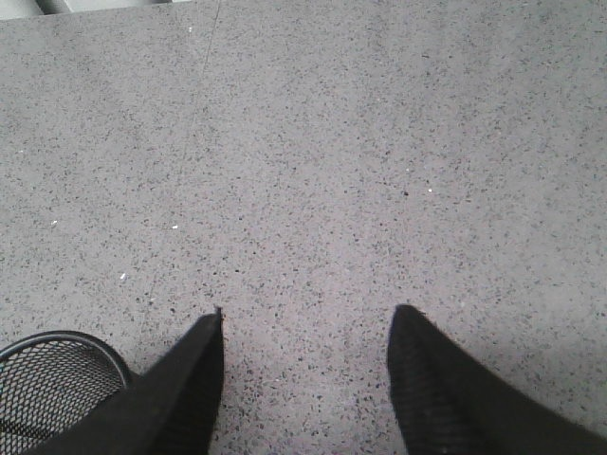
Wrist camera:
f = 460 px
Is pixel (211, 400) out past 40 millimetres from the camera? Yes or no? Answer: Yes
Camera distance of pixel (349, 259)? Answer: 320 millimetres, roughly.
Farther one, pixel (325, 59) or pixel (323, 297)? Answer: Pixel (325, 59) is deeper.
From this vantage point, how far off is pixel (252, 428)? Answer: About 270 millimetres from the camera.
